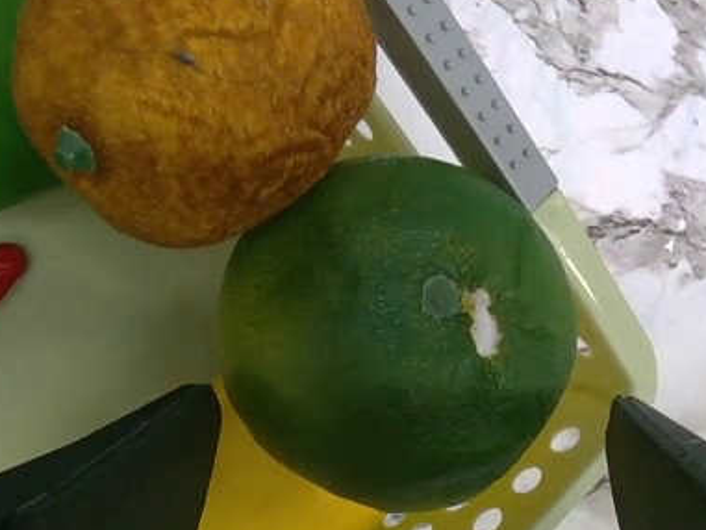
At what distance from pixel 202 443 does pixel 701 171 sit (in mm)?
226

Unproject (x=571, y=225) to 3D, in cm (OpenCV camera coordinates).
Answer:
(5.0, -0.9, 16.2)

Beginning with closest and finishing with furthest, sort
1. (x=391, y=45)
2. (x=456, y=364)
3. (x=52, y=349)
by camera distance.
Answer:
(x=456, y=364) < (x=391, y=45) < (x=52, y=349)

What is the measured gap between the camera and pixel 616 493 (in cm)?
13.4

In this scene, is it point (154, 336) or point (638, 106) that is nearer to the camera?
point (154, 336)

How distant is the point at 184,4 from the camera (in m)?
0.110

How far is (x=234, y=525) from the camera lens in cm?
17.4

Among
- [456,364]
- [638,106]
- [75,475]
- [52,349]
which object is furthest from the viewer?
[638,106]

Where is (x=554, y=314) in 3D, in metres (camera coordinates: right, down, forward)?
(0.038, 0.009, 0.133)

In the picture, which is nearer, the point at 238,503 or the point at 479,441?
the point at 479,441

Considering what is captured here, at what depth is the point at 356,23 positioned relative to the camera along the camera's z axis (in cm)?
13.4

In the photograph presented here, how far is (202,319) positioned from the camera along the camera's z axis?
21.8 centimetres

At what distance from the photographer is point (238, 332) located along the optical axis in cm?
13.8

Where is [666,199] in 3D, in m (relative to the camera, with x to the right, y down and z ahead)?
(0.122, -0.026, 0.273)

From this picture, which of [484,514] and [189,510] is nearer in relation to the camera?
[189,510]

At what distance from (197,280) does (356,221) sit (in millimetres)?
97

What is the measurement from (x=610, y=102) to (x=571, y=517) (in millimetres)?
159

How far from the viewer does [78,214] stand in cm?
20.5

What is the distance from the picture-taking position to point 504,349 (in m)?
0.127

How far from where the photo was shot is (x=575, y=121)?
0.844 ft

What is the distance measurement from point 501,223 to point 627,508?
58 millimetres

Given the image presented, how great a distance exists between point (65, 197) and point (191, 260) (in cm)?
3.6

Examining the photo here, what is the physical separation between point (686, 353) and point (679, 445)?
0.198m
